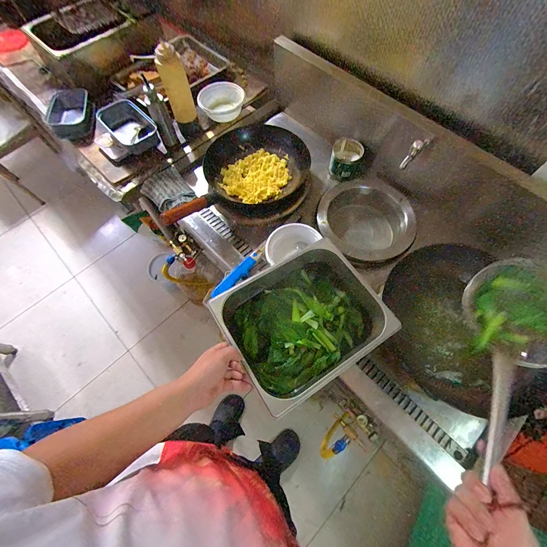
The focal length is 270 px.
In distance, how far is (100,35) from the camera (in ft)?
3.036

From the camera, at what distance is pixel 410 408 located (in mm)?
672

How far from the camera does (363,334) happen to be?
2.043 feet

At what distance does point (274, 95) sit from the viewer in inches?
40.63

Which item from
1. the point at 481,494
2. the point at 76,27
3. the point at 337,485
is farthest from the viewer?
the point at 337,485

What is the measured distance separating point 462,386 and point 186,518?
639mm

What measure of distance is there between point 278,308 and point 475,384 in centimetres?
49.2

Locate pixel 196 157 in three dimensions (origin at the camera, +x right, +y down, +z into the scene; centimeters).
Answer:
(-28.0, -42.3, 99.0)

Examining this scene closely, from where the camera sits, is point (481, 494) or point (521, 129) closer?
point (481, 494)

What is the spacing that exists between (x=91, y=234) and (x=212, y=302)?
1.580 m

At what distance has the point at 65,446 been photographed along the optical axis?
1.102 ft

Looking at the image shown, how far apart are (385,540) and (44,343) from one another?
1.926 m

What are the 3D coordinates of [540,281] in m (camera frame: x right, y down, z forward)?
(0.736, 0.022, 0.748)

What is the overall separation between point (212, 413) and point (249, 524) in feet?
3.445

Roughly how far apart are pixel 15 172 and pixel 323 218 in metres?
1.921

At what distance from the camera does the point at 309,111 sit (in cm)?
103.4

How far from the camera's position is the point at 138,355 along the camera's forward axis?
4.916 ft

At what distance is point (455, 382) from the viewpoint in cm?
64.4

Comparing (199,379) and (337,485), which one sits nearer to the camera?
(199,379)

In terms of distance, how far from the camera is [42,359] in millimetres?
1447

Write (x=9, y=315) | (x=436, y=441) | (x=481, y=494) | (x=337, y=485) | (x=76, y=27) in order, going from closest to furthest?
1. (x=481, y=494)
2. (x=436, y=441)
3. (x=76, y=27)
4. (x=337, y=485)
5. (x=9, y=315)

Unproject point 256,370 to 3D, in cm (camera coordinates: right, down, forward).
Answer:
(-3.8, 21.2, 59.2)
